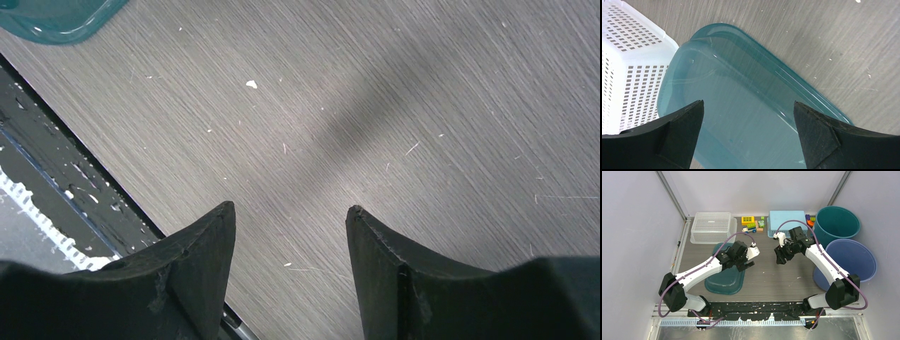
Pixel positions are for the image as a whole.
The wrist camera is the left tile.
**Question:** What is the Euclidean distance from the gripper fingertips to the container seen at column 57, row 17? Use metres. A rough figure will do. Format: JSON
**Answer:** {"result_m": 0.32}

